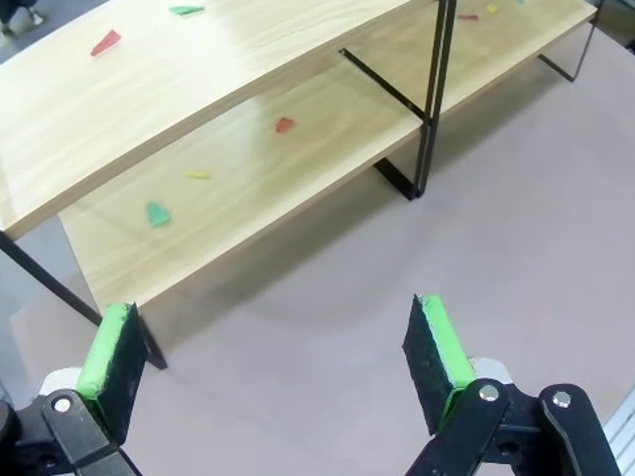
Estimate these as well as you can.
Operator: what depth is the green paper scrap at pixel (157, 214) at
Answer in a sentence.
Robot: Along the camera's viewing axis, the green paper scrap at pixel (157, 214) is 49.2cm out.
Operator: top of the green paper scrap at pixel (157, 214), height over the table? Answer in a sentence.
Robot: Measured up from the table, the highest point of the green paper scrap at pixel (157, 214) is at 15.9cm.
